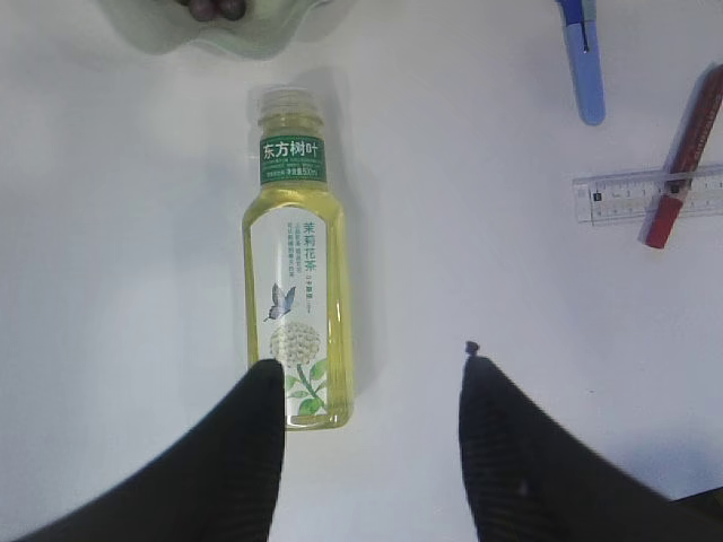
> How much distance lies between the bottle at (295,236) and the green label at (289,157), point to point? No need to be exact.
~5cm
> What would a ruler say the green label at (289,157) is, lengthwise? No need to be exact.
~4cm
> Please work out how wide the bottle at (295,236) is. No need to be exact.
~6cm
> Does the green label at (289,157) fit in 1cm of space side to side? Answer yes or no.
no
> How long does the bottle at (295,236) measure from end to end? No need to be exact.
~20cm
